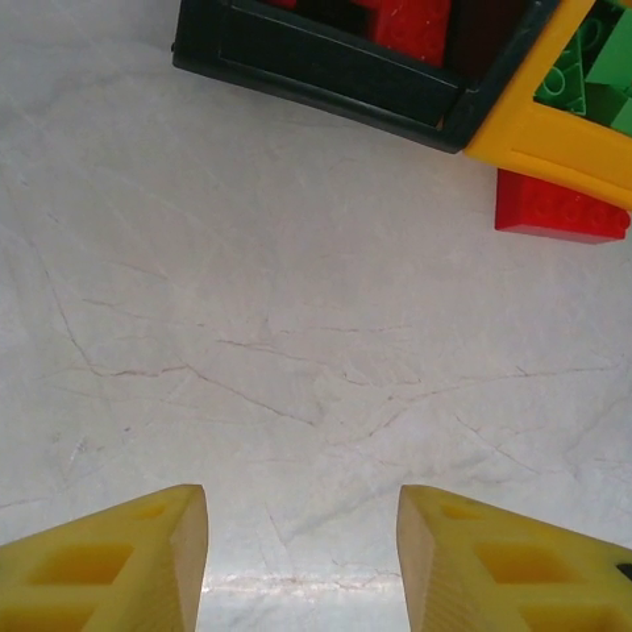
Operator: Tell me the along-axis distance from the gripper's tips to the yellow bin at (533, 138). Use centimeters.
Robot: Approx. 15.8cm
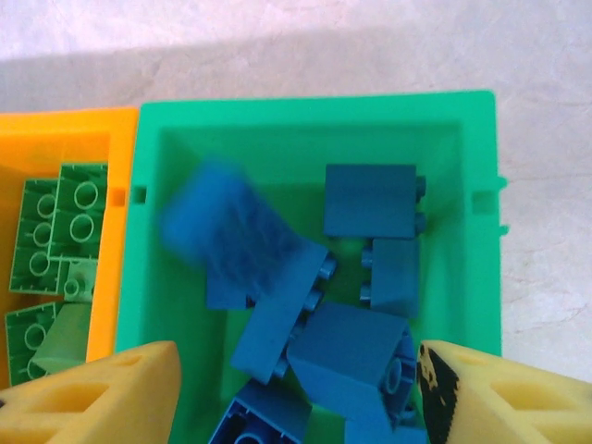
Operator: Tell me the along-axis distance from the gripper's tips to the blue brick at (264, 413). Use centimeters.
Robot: Approx. 2.7cm
